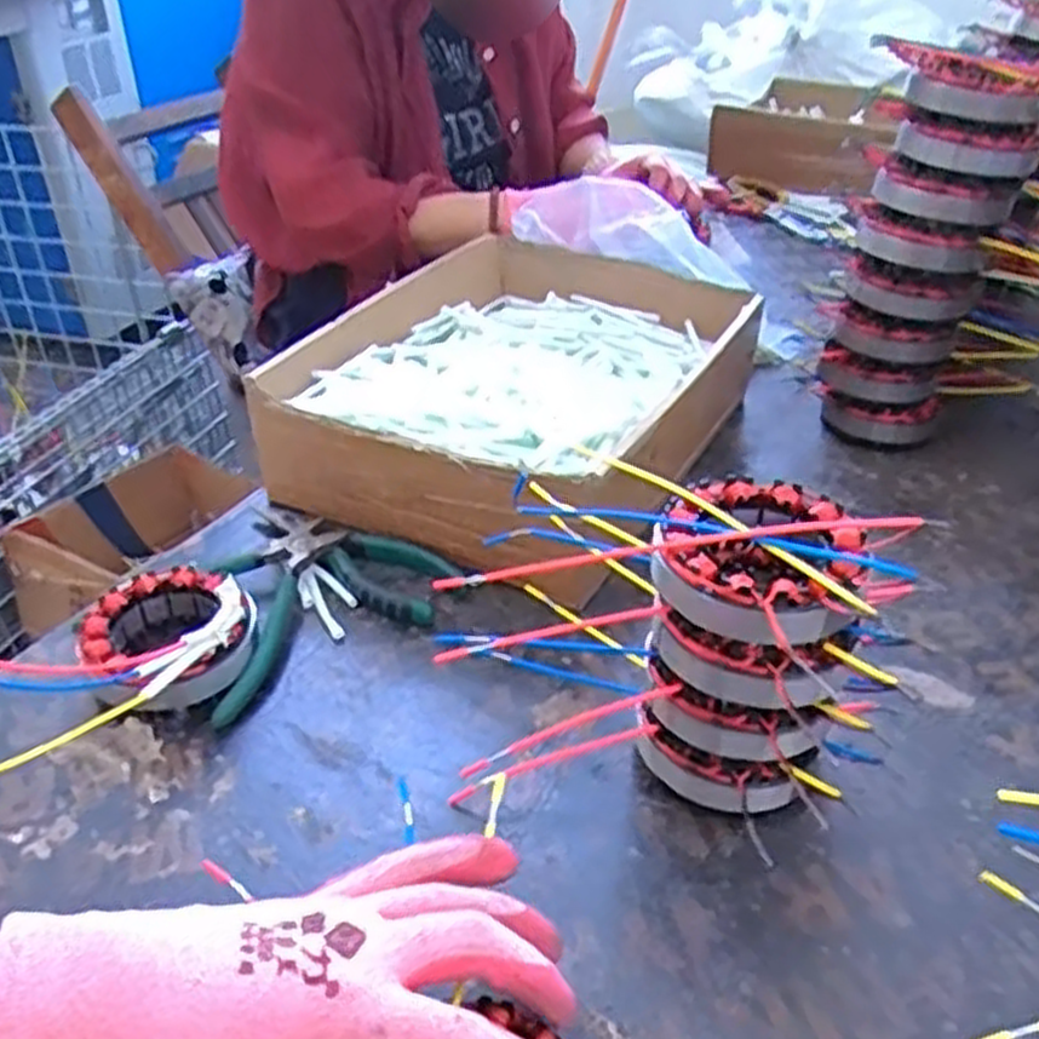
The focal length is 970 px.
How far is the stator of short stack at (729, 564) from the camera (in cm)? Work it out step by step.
Edges: (651, 570), (863, 570)
Real span ≈ 8.9 cm
Apparent span = 863 - 651 = 212 px
Distance = focal length * real span / apparent span = 970 * 8.9 / 212 = 40.7 cm
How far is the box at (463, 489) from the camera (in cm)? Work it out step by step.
Edges: (251, 372), (698, 460)
Real span ≈ 32.3 cm
Apparent span = sqrt((698 - 251)^2 + (460 - 372)^2) = 456 px
Distance = focal length * real span / apparent span = 970 * 32.3 / 456 = 68.7 cm
